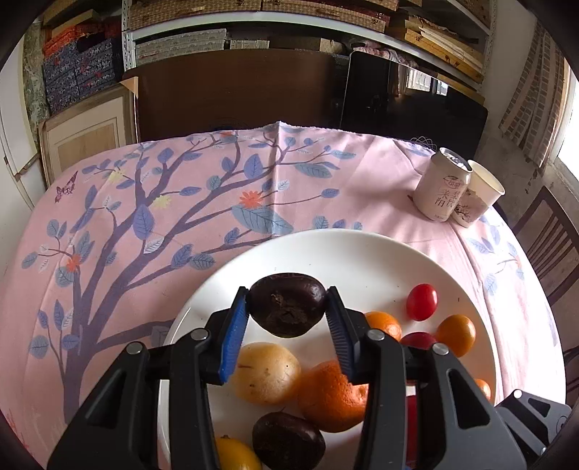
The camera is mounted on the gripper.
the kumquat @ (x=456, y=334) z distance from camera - 0.120 m
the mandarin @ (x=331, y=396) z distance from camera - 0.090 m
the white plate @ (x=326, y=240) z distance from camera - 0.179 m
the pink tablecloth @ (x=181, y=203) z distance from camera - 0.232 m
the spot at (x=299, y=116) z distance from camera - 0.837 m
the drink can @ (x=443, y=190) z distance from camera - 0.224 m
